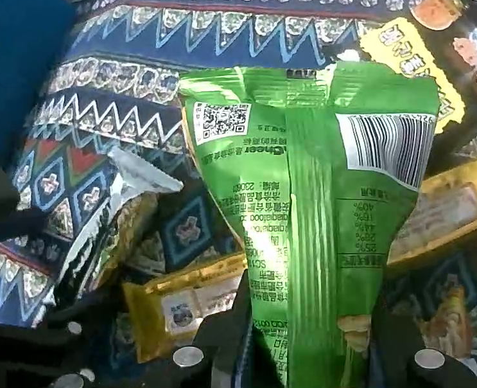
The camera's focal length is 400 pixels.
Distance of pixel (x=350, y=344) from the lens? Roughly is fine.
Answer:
9 centimeters
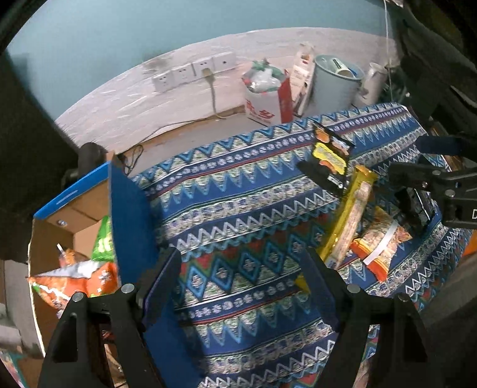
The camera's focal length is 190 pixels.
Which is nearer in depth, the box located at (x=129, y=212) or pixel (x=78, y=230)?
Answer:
the box located at (x=129, y=212)
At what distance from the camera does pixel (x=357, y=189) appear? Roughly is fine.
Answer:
25 centimeters
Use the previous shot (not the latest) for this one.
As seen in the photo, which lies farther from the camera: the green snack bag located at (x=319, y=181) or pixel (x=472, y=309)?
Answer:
pixel (x=472, y=309)
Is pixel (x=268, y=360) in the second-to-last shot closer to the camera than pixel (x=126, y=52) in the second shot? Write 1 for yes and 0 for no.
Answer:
1
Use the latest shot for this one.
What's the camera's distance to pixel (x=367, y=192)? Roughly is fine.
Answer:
24 centimeters
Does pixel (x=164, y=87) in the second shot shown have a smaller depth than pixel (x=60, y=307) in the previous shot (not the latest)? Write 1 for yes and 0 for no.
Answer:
0
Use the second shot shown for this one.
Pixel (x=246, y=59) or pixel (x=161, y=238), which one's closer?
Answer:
pixel (x=161, y=238)
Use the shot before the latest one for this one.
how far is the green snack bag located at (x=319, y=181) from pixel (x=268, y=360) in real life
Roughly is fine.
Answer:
4 centimeters
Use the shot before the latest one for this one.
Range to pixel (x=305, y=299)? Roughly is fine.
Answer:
9 centimeters
